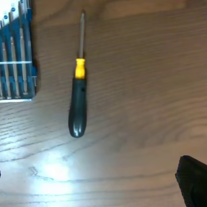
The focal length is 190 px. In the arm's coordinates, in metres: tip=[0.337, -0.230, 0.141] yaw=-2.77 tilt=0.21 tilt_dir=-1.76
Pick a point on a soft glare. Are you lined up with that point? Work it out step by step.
Soft glare: at (51, 170)
Going straight down, the gripper lands at: (74, 103)
Gap right in the image ≈ -0.035 m
Gap up in the image ≈ -0.102 m
Image right, in the arm's axes = (cos(yaw), sin(yaw)) = (cos(-2.77), sin(-2.77)) = (-0.932, -0.363)
Image up, in the arm's axes = (-sin(yaw), cos(yaw)) = (0.363, -0.932)
Move = gap right × image right + gap up × image up = -0.035 × (-0.932, -0.363) + (-0.102) × (0.363, -0.932) = (-0.004, 0.108) m
Target = tip + move = (0.337, -0.230) + (-0.004, 0.108) = (0.333, -0.122) m
Length of the move = √((-0.004)² + 0.108²) = 0.108 m
Lined up (within 0.02 m)? 0.108 ≥ 0.02, so no
